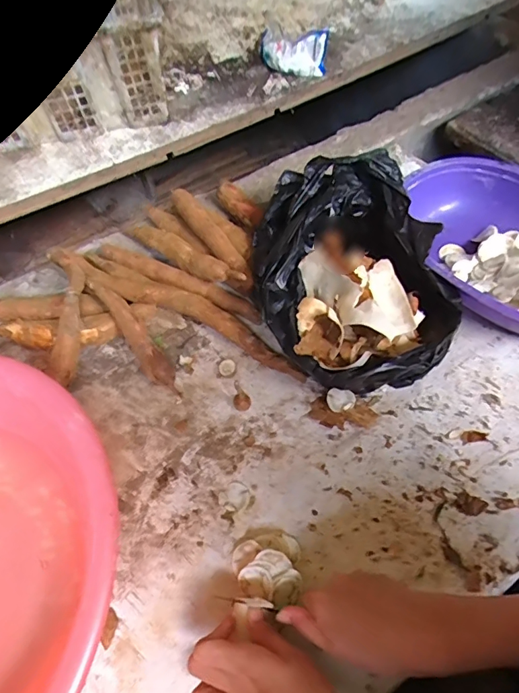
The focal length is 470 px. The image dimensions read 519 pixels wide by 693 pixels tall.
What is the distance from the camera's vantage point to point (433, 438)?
48.5cm

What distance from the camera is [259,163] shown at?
1.694 m

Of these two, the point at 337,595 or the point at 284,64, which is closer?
the point at 337,595

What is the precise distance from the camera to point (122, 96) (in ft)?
2.463

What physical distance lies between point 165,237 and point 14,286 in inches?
8.90

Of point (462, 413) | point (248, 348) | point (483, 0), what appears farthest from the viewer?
point (483, 0)

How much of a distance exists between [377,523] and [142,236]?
1.544ft

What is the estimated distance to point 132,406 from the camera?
54.7 centimetres

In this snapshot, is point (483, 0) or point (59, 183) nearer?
point (59, 183)

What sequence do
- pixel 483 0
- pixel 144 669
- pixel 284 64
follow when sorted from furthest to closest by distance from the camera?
pixel 483 0 → pixel 284 64 → pixel 144 669

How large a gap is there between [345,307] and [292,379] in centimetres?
10.1

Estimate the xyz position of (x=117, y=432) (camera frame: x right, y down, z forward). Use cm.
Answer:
(-15.9, 9.7, 52.5)

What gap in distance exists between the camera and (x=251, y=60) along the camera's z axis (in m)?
0.897

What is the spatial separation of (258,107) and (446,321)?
51.6 centimetres

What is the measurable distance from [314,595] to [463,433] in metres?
0.232

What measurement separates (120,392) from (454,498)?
38.1 cm

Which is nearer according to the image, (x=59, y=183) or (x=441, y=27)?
(x=59, y=183)

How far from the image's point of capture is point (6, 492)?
0.476 metres

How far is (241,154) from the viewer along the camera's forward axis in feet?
5.393

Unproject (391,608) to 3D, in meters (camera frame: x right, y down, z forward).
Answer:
(0.093, 0.184, 0.329)

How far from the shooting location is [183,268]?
2.027ft

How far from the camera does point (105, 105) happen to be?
0.758 meters

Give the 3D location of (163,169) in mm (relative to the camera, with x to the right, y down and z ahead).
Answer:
(-312, -570, 1515)
